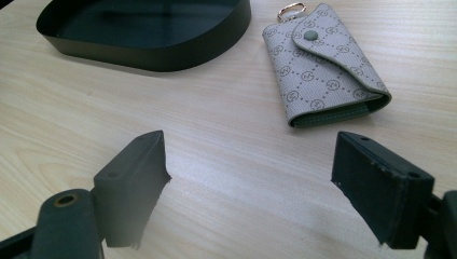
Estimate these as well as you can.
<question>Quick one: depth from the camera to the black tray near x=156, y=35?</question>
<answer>27.3 centimetres</answer>
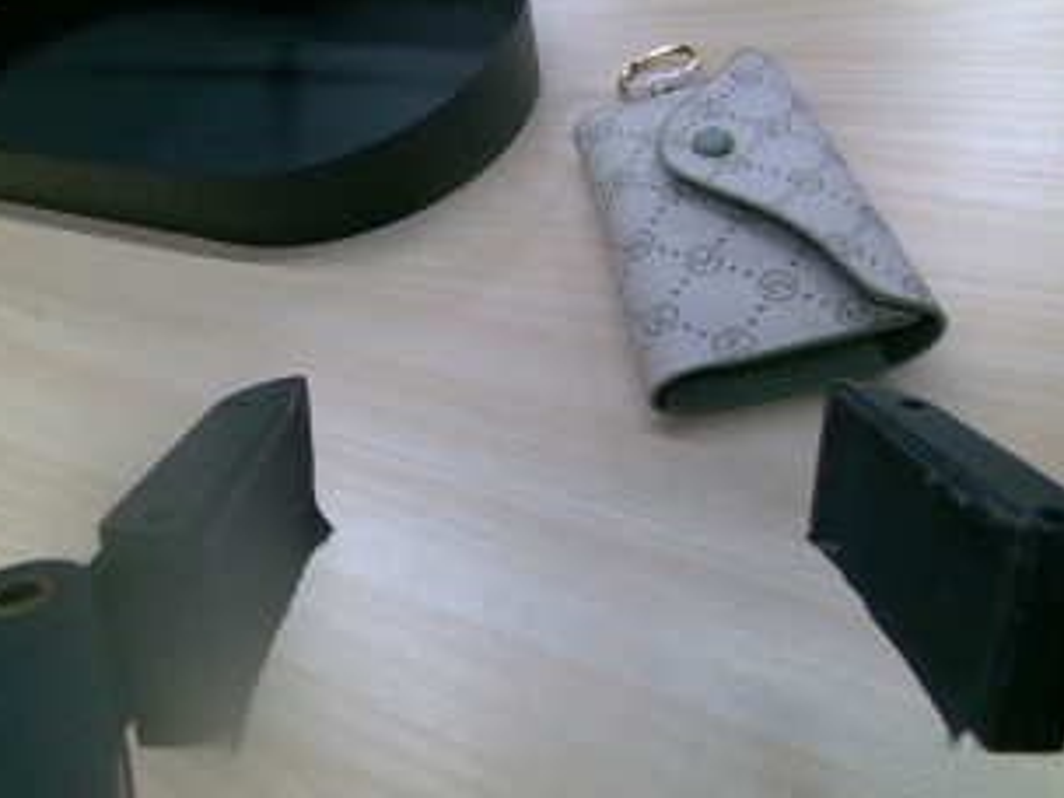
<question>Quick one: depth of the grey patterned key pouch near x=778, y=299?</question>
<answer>17.0 centimetres</answer>
